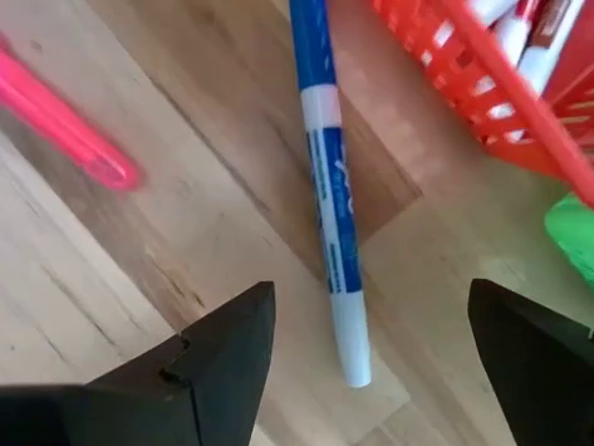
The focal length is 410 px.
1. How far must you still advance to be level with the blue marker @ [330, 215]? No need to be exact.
Still 2 cm.
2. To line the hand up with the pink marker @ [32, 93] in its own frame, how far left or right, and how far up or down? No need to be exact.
Move the gripper 10 cm left and 5 cm up.
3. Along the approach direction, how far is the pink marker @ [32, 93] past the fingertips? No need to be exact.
The pink marker @ [32, 93]: 2 cm.
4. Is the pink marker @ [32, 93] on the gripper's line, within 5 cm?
no
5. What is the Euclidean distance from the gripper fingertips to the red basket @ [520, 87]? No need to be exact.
6 cm away.
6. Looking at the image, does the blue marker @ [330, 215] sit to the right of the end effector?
no
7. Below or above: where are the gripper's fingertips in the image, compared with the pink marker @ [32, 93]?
In the image, the gripper's fingertips are below the pink marker @ [32, 93].
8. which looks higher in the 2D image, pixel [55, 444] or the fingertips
The fingertips are higher in the 2D image.
